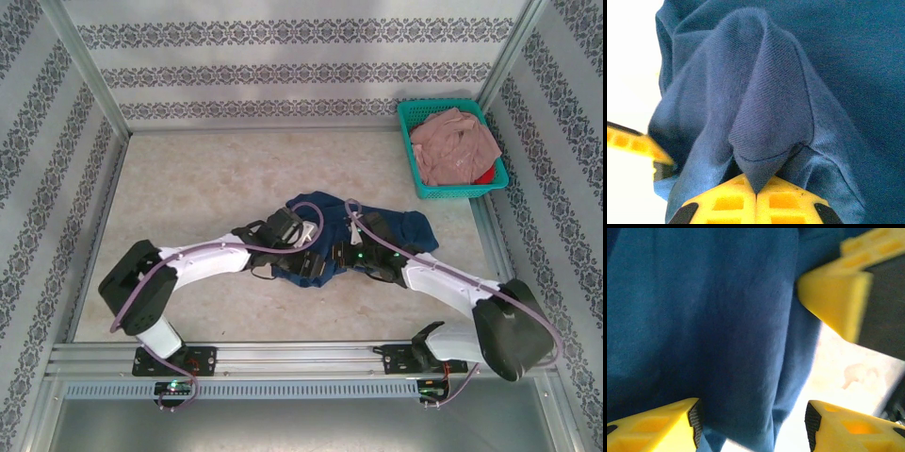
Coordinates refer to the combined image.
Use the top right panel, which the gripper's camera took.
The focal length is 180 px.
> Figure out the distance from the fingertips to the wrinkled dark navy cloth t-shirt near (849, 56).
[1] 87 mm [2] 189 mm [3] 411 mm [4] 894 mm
1
